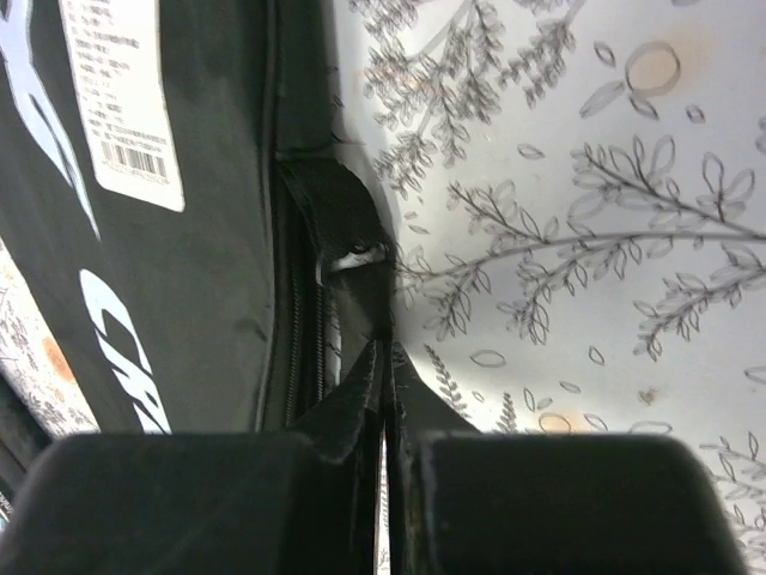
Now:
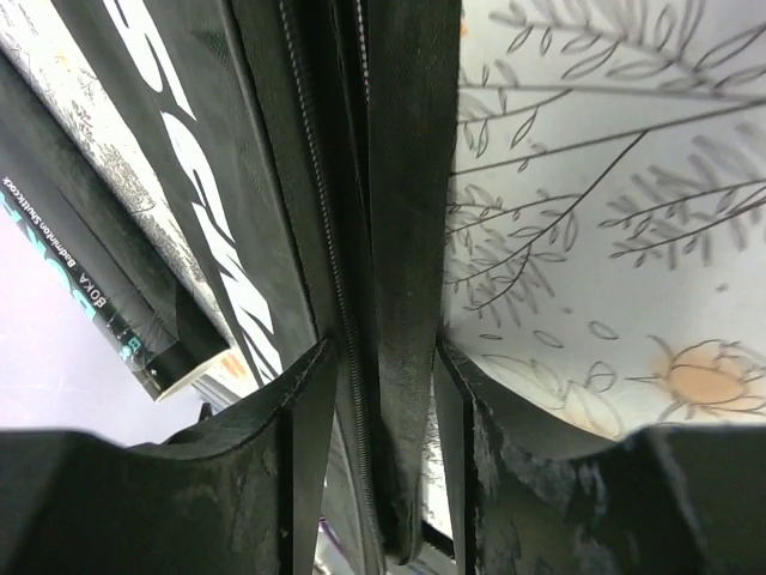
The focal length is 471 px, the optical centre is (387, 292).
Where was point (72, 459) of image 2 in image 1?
on the gripper
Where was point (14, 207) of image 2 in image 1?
out of view
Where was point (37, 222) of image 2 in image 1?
out of view
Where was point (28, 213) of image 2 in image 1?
out of view
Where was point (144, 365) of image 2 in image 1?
out of view
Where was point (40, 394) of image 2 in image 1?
out of view
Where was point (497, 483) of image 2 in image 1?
on the gripper
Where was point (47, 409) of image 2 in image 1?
out of view
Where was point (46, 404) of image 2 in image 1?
out of view
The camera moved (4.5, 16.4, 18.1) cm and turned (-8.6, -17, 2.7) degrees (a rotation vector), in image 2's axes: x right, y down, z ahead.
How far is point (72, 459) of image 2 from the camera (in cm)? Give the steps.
In image 1: it moves with the camera, so can't triangulate
Depth ≈ 3.3 cm
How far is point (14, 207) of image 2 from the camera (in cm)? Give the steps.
In image 1: out of view, so can't triangulate
Depth ≈ 33.3 cm
